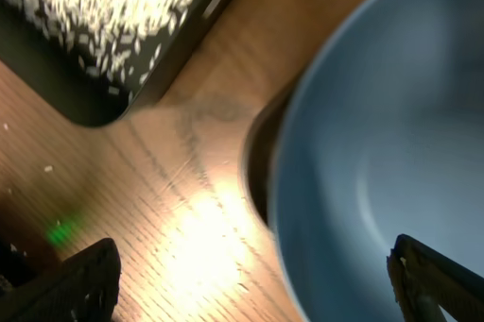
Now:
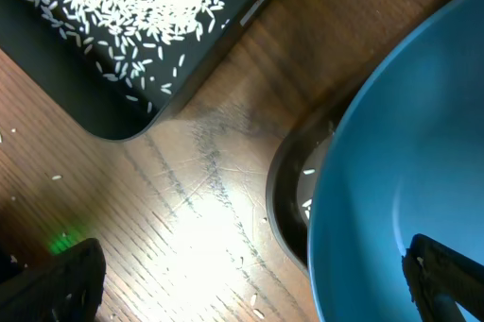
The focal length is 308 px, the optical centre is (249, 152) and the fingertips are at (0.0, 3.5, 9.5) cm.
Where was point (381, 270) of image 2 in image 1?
[352, 251]
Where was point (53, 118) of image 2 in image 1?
[43, 114]
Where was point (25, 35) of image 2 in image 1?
[10, 37]
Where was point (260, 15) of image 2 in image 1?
[228, 5]
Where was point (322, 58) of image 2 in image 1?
[289, 42]
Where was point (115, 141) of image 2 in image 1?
[98, 128]
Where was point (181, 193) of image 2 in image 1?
[165, 177]
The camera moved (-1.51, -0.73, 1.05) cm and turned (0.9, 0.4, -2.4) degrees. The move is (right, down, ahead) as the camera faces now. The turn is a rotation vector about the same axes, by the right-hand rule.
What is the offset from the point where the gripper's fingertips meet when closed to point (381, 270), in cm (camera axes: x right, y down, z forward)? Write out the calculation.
Match in image 1: (352, 251)
Lens distortion: small
Corrected for the turn = (352, 251) rotated by (-0.9, -0.4, 2.4) degrees = (346, 260)
Parallax in x = 346 - 381 = -35 px
Pixels from centre = 346 - 249 = 97 px
Depth = (focal length * move right - pixels from centre * move ahead) / parallax = (308 * (-1.51) - 97 * 1.05) / (-35) = (-465.08 - 101.85) / (-35) = -566.93 / (-35) = 16.2 cm
Right of the camera = (x - centre x) * depth / focal length = (381 - 249) * 16.2 / 308 = 6.9 cm
Down from the camera = (y - centre y) * depth / focal length = (270 - 152) * 16.2 / 308 = 6.2 cm
Offset = (right, down, depth) - fingertips = (6.9, 6.2, 16.2) - (0.0, 3.5, 9.5) = (6.9, 2.7, 6.7) cm
Would closing now pinch that exact spot? no
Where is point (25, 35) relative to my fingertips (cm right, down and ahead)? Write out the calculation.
Match in image 1: (10, 37)
Lens distortion: small, but the parallax is too slight for a reliable depth
Depth by eye: about 16.7 cm
Right of the camera: about -12.3 cm
Down from the camera: about -6.5 cm
Offset = (right, down, depth) - fingertips = (-12.3, -6.5, 16.7) - (0.0, 3.5, 9.5) = (-12.3, -10.0, 7.2) cm
Would closing now pinch that exact spot? no
